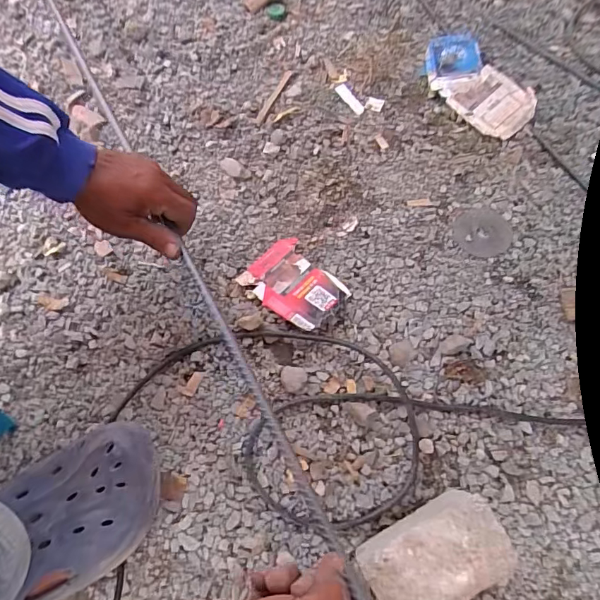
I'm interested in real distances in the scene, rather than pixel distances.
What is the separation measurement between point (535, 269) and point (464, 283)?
0.082 metres

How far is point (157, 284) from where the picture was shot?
528 mm

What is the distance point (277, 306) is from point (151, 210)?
167 mm

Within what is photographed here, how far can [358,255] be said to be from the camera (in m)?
0.539

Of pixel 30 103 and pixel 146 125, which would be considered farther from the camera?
pixel 146 125

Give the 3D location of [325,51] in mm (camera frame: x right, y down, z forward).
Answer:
(40, -383, 701)

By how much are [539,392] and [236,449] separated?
31.3 centimetres

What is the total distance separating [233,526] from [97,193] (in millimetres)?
327

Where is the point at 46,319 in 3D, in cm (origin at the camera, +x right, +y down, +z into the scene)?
(-28.6, 2.2, 51.6)

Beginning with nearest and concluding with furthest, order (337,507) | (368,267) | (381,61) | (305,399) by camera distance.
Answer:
(337,507) < (305,399) < (368,267) < (381,61)

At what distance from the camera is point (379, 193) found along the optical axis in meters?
0.582

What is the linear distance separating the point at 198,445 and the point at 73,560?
137mm

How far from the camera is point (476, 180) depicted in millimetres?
582

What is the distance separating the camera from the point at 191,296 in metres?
0.521

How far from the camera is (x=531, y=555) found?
404mm

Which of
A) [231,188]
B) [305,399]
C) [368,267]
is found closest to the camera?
[305,399]

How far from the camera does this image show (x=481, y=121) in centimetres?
62.7

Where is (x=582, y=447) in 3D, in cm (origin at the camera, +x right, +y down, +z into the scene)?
(27.0, 14.1, 43.6)

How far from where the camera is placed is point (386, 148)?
0.614 meters

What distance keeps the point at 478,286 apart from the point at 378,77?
357 millimetres

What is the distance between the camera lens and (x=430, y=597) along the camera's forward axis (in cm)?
33.2

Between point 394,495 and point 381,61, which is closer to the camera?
point 394,495
